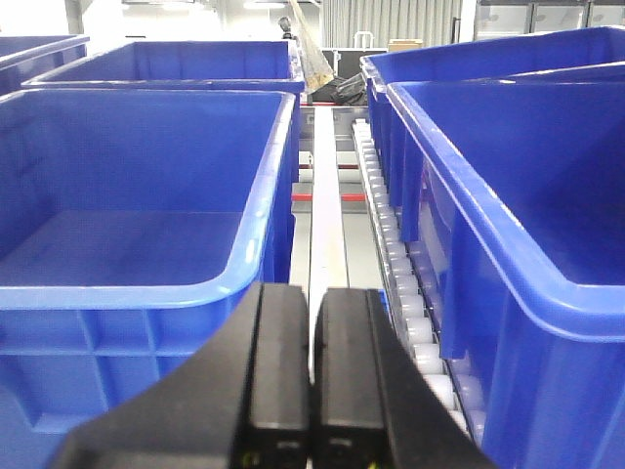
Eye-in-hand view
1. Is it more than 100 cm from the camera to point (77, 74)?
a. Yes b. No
b. No
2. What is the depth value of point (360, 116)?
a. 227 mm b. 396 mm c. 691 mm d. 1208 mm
d. 1208 mm
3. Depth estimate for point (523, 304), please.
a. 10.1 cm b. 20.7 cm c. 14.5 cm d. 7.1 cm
b. 20.7 cm
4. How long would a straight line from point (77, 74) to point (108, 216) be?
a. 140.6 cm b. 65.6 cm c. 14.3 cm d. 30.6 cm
d. 30.6 cm
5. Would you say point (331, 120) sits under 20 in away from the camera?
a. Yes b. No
b. No
